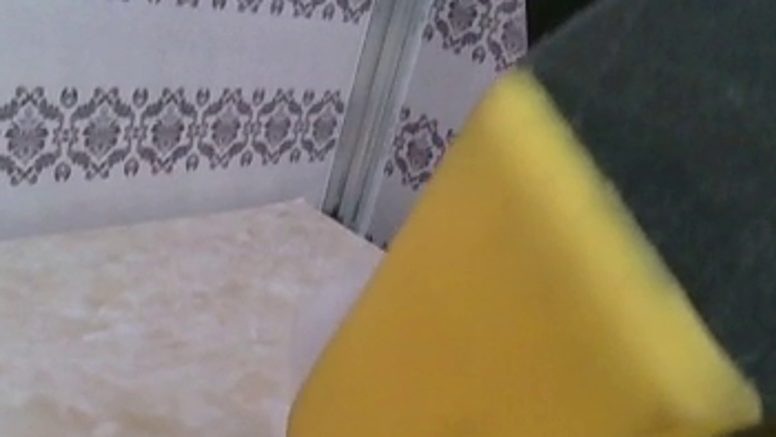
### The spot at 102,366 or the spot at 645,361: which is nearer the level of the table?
It's the spot at 102,366.

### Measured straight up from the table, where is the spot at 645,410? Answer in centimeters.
It's 27.6 cm up.

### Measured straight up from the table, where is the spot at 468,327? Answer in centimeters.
Its height is 27.2 cm.

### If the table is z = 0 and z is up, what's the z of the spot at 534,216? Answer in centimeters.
Its height is 28.1 cm.

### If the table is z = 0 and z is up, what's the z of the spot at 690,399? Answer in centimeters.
It's 27.8 cm up.

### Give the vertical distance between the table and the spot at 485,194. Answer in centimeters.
Its height is 28.0 cm.

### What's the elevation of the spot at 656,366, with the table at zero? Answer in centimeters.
Its height is 27.8 cm.

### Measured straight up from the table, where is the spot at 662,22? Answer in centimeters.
It's 29.4 cm up.

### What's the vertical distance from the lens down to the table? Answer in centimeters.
It's 29.9 cm up.

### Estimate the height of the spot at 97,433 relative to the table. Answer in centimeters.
Its height is 0.0 cm.

